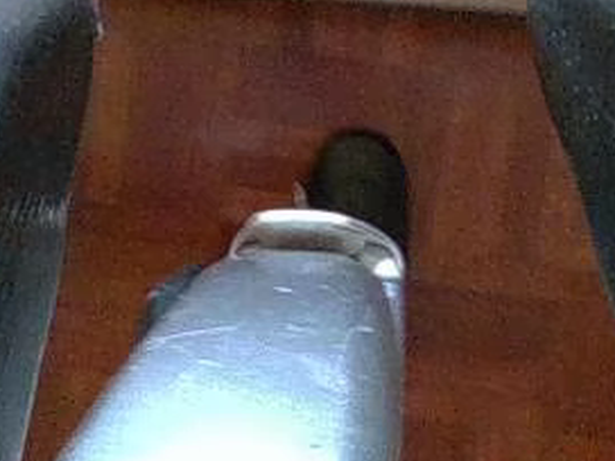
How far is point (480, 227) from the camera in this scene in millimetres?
693

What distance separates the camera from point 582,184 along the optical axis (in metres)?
0.087

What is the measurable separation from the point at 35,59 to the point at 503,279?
65.3 centimetres

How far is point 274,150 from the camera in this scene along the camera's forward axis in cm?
67.5

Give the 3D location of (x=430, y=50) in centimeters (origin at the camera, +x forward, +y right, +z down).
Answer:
(66.9, 9.2, -13.5)

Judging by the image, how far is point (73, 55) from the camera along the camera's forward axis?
0.087 metres

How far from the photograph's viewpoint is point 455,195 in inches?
27.12

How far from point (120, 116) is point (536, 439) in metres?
0.404

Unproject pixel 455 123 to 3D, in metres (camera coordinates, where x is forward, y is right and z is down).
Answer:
(0.679, 0.111, -0.081)

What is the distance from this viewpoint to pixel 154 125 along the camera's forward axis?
67.2cm

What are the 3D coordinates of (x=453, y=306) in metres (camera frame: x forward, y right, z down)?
(0.703, 0.110, 0.057)

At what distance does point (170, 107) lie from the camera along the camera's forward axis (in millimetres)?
671

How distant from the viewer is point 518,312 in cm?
70.5

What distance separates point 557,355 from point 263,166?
27.0 centimetres

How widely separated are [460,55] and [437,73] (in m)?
0.022

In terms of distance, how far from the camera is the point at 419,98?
67.7cm
